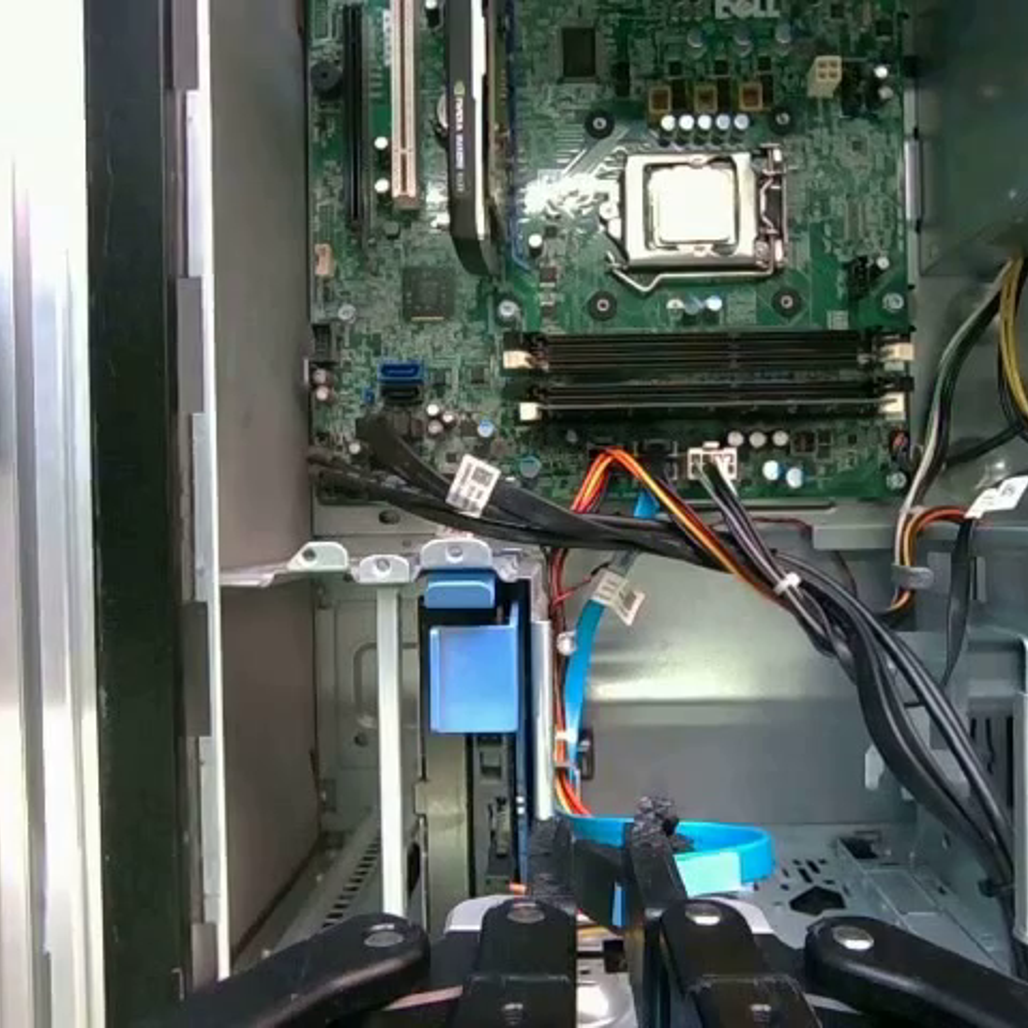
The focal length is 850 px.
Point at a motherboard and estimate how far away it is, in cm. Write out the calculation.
Position in the image: (607, 223)
Opposite edges: (313, 250), (904, 250)
Span in pixels = 904 - 313 = 591 px
Physical span ≈ 24.2 cm
Depth = focal length · physical span / span in pixels = 850 · 24.2 / 591 = 34.8 cm
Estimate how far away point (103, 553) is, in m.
0.193
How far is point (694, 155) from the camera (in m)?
0.342
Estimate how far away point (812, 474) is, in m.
0.345
